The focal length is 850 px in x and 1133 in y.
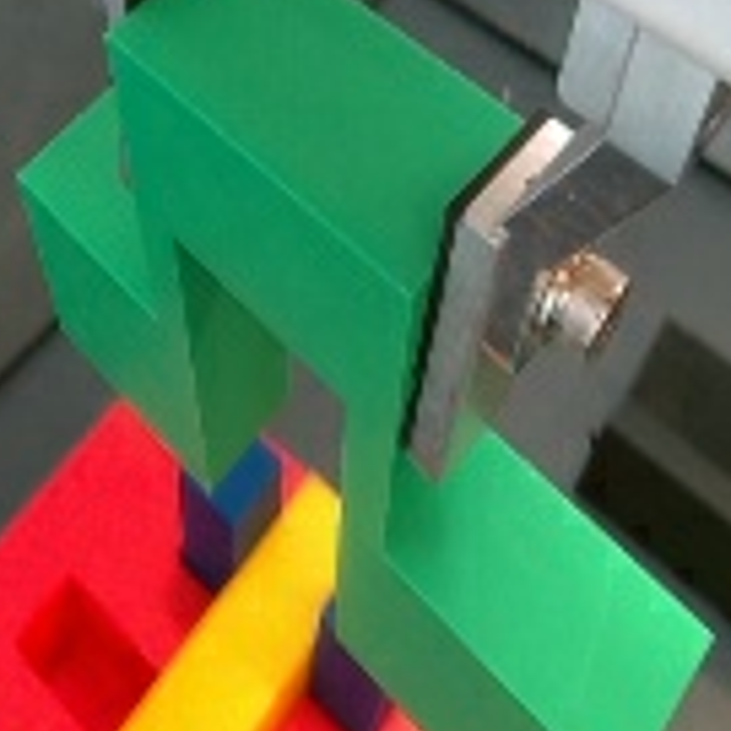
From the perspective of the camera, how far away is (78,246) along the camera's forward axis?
0.206 meters

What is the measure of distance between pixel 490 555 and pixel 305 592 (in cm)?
17.2

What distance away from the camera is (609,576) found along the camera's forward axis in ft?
0.566

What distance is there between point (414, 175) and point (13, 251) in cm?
37.9

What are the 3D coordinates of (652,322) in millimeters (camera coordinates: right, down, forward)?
(170, -18, 540)

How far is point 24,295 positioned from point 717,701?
0.392m

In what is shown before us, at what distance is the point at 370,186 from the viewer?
133mm

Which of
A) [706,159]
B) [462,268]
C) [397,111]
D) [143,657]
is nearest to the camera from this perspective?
[462,268]

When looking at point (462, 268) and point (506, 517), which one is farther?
point (506, 517)

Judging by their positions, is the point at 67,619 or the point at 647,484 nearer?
the point at 67,619

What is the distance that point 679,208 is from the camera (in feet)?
1.944

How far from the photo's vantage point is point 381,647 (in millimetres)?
193

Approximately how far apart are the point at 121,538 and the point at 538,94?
1.325 feet

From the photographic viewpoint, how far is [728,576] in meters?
0.436

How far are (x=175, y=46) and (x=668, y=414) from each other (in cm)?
40.5

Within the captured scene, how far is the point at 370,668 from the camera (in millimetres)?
205

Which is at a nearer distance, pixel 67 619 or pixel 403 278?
pixel 403 278

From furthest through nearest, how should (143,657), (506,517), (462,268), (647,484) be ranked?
(647,484) > (143,657) > (506,517) > (462,268)

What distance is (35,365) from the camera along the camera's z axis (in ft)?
1.521

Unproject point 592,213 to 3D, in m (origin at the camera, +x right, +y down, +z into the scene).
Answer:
(0.027, -0.013, 0.108)

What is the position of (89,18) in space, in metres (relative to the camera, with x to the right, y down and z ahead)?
(-0.161, -0.152, 0.488)

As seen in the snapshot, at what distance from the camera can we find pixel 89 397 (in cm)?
45.8

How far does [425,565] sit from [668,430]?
14.07 inches
